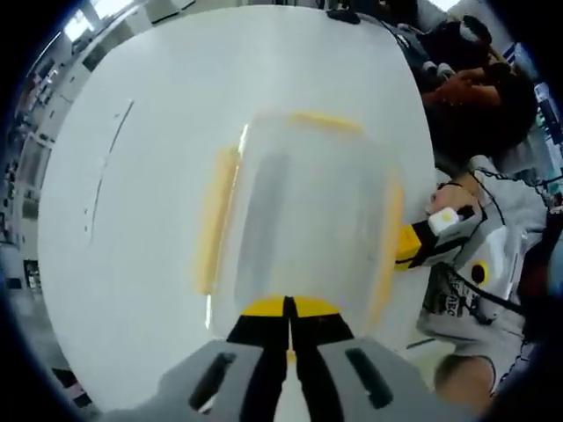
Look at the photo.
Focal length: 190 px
Q: Distance of pixel 175,224 from the lens in centimeters?
A: around 19.1 cm
Q: For pixel 219,84 and pixel 386,280, how much farther from the camera is the first in centimeters?
A: around 3.1 cm
Q: How far back from the lens is pixel 406,343 in centimeters?
A: around 17.7 cm
